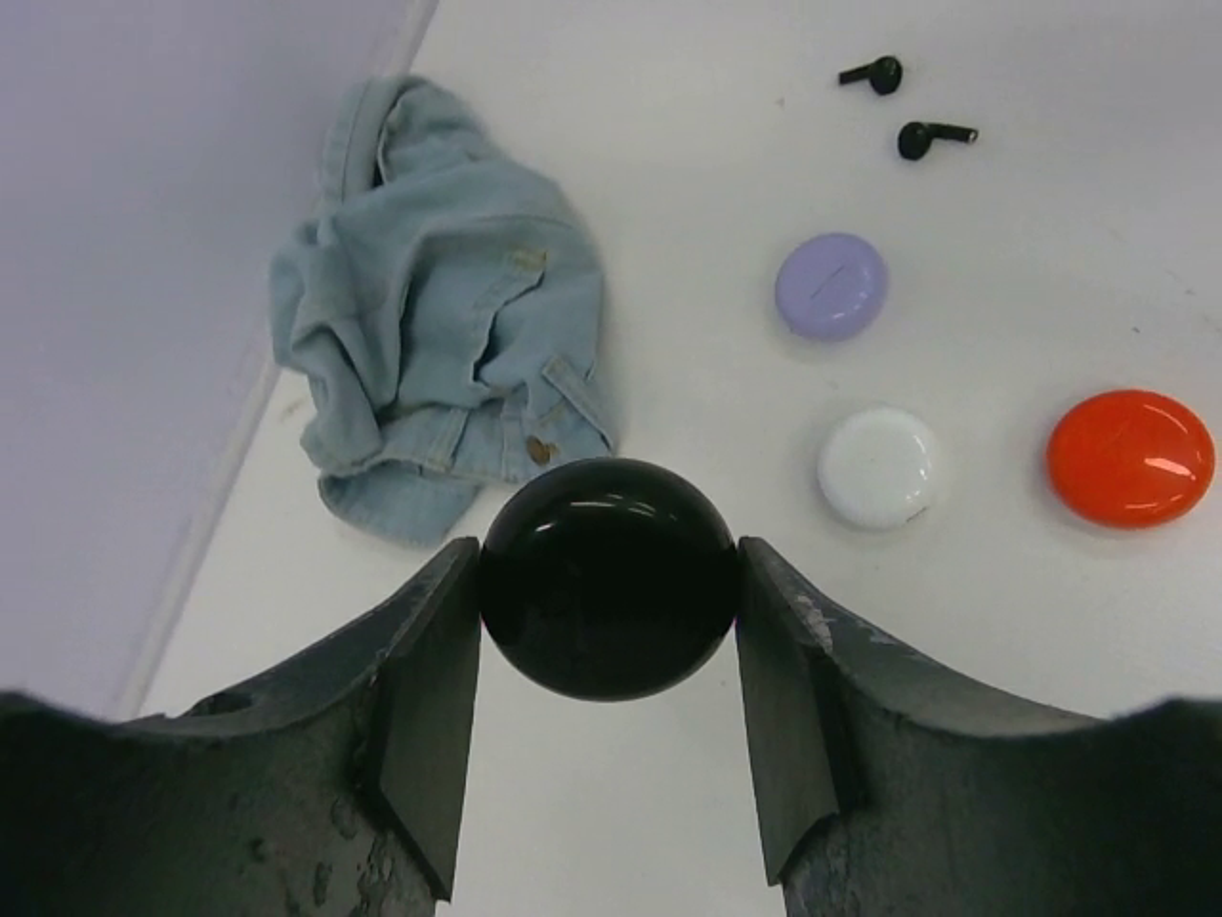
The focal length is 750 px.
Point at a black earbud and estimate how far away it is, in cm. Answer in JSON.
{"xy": [884, 75], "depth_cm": 34.4}
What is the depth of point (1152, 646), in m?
0.249
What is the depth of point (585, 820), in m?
0.347
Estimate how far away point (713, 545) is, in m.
0.130
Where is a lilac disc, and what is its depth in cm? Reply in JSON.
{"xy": [833, 277], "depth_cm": 32.3}
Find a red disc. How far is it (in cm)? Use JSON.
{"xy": [1131, 453], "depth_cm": 25.1}
